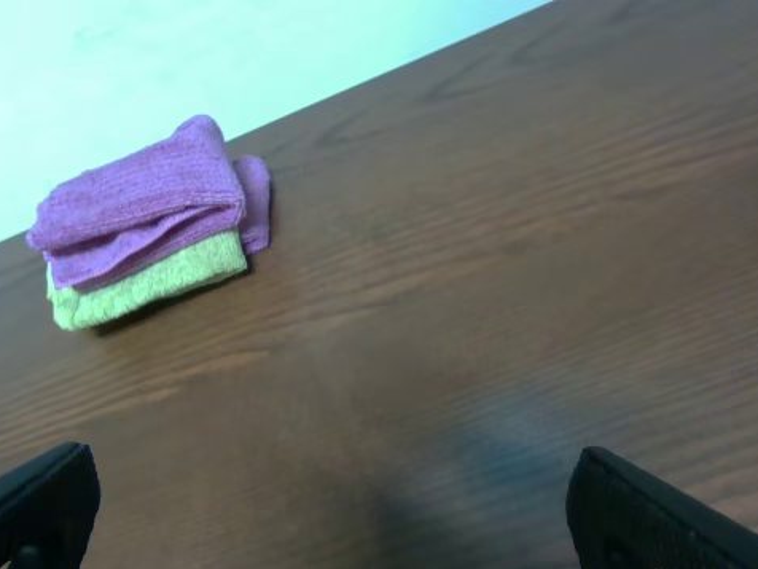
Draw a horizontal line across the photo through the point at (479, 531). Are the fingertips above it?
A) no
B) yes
B
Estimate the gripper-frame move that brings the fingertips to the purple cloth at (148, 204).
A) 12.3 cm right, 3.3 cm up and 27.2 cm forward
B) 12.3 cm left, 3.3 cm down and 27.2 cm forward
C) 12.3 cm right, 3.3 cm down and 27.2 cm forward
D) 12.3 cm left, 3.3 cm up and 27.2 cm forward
B
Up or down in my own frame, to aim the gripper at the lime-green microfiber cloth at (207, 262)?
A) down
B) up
A
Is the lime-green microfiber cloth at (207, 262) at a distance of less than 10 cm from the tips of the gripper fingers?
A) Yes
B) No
B
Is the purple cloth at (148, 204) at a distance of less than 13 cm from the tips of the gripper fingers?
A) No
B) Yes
A
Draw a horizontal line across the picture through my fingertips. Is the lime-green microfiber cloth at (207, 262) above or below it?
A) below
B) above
B
